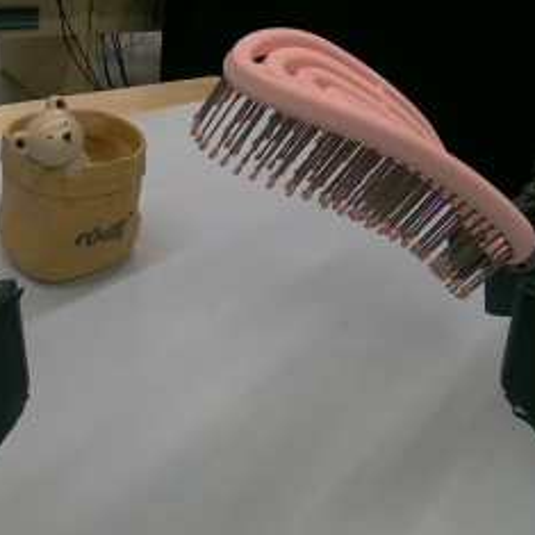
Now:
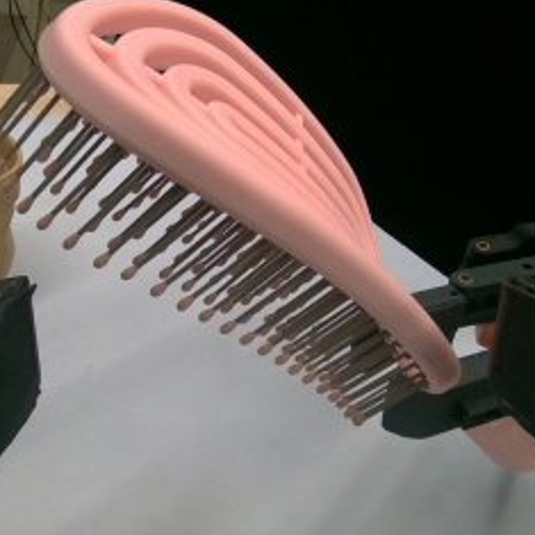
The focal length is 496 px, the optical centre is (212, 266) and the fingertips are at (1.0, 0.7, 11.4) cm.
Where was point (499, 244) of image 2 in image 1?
out of view
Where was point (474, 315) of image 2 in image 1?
out of view
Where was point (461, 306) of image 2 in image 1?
out of view
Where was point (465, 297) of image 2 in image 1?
out of view
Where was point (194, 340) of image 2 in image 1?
[309, 272]
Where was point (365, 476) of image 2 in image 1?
[472, 375]
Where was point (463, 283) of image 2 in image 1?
out of view
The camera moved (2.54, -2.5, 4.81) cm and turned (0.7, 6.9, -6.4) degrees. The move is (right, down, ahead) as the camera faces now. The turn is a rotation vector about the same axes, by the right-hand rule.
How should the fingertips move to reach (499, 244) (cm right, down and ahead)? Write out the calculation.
In image 1: out of view, so can't triangulate
Depth: about 19.0 cm
Right of the camera = (x - centre x) * depth / focal length = (499 - 212) * 19.0 / 496 = 11.0 cm
Down from the camera = (y - centre y) * depth / focal length = (244 - 266) * 19.0 / 496 = -0.8 cm
From the fingertips = (right, down, depth) - fingertips = (11.0, -0.8, 19.0) - (1.0, 0.7, 11.4) = (10.0, -1.5, 7.6) cm
Between the fingers? no
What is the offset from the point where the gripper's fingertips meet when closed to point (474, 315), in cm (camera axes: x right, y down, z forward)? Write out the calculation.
In image 1: out of view, so can't triangulate
Depth: about 17.4 cm
Right of the camera = (x - centre x) * depth / focal length = (474 - 212) * 17.4 / 496 = 9.2 cm
Down from the camera = (y - centre y) * depth / focal length = (315 - 266) * 17.4 / 496 = 1.7 cm
From the fingertips = (right, down, depth) - fingertips = (9.2, 1.7, 17.4) - (1.0, 0.7, 11.4) = (8.2, 1.0, 6.0) cm
Between the fingers? no
